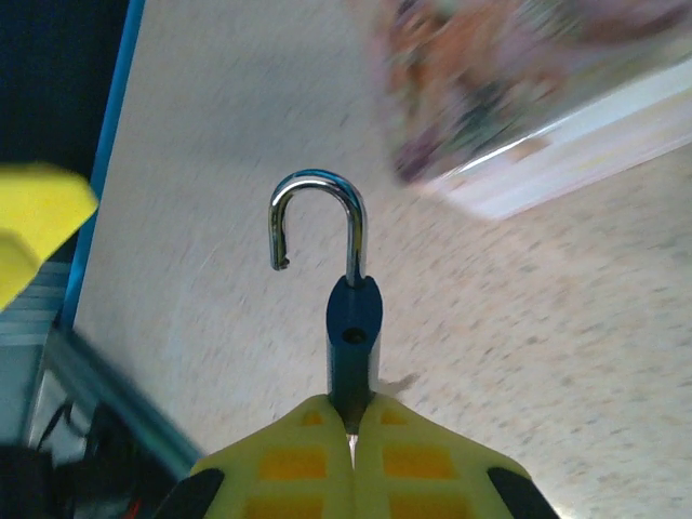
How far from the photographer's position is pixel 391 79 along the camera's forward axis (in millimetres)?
178

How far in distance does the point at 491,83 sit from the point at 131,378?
0.464m

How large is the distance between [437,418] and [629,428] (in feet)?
0.307

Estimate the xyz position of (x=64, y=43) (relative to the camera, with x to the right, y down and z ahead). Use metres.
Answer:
(-0.375, -0.292, 0.555)

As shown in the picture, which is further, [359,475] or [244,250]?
[244,250]

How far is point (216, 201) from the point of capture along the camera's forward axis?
0.396 m

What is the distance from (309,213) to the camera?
0.320m

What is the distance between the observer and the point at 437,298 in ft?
0.816

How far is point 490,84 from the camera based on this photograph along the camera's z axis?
151mm

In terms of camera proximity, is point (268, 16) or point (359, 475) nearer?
point (359, 475)

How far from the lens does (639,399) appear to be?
0.184m

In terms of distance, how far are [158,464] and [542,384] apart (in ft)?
1.190

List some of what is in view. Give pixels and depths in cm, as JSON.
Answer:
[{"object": "shackle", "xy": [316, 222], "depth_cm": 31.4}]

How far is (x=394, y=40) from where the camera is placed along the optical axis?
7.07 inches

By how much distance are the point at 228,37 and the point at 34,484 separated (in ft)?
1.408

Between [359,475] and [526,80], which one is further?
[526,80]

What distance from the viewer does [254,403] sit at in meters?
0.335

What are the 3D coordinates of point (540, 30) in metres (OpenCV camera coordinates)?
(0.065, -0.079, 0.142)
